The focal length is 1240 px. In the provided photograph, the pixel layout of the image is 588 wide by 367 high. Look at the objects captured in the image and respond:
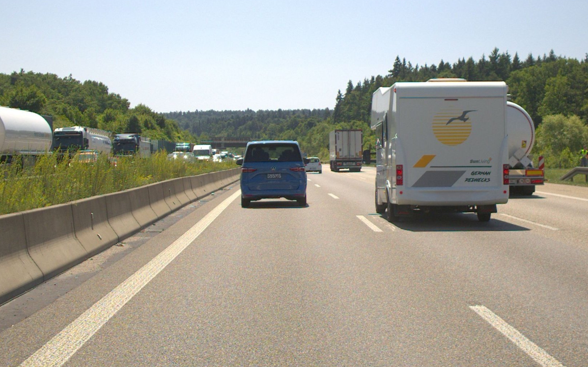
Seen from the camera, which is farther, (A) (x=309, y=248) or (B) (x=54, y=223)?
(A) (x=309, y=248)

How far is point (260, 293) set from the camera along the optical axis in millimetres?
13321

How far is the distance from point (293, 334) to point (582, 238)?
40.1 feet

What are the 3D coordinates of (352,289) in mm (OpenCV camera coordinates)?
(640, 1155, 13682)

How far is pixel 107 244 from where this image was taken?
63.0 feet

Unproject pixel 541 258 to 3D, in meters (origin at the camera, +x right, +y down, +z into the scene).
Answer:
(3.45, 1.04, 17.34)

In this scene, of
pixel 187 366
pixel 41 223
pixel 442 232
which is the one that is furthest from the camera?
pixel 442 232

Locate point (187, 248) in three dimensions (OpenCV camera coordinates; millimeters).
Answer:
(-1668, 1015, 19450)

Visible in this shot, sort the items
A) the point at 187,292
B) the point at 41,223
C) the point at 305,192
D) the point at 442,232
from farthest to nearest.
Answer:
the point at 305,192, the point at 442,232, the point at 41,223, the point at 187,292

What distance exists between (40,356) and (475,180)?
51.5ft

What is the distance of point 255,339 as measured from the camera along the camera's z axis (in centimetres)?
1006

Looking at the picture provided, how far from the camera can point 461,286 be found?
1392 centimetres

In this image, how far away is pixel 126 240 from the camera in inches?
838

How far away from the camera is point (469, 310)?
38.8ft

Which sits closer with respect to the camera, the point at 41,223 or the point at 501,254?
the point at 41,223

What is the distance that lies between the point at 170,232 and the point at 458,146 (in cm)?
575

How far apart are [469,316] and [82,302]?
393 cm

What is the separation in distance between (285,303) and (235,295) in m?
0.86

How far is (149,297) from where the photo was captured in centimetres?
1299

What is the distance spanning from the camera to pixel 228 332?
1035cm

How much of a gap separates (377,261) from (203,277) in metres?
3.19

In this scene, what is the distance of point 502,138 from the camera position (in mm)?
23839

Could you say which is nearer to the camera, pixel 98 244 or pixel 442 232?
pixel 98 244
